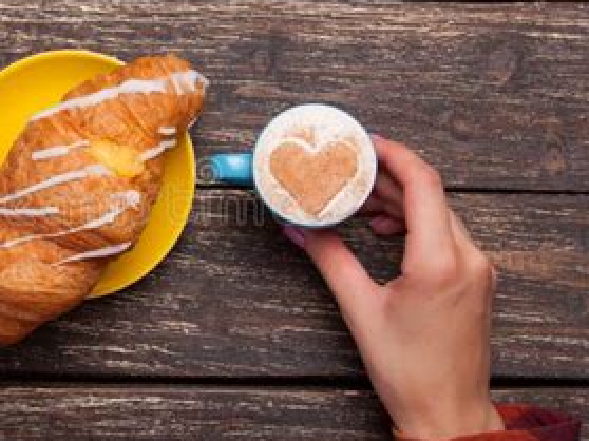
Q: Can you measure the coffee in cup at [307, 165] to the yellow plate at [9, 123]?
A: 6.2 in.
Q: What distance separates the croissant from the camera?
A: 31.2 in.
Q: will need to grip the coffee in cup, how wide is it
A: 3.2 in.
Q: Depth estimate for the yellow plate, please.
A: 33.1 in.
